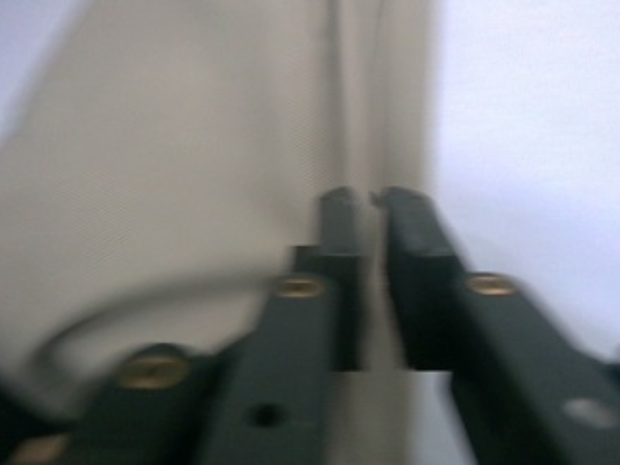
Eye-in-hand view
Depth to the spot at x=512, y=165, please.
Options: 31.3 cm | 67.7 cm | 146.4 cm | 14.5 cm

14.5 cm

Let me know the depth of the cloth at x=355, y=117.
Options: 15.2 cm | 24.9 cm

15.2 cm

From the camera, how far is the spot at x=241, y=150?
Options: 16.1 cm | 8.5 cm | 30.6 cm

16.1 cm

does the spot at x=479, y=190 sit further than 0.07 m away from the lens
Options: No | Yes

Yes

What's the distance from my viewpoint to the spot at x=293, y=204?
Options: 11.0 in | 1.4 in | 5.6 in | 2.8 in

5.6 in

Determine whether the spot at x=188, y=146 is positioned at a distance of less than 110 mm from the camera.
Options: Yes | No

No

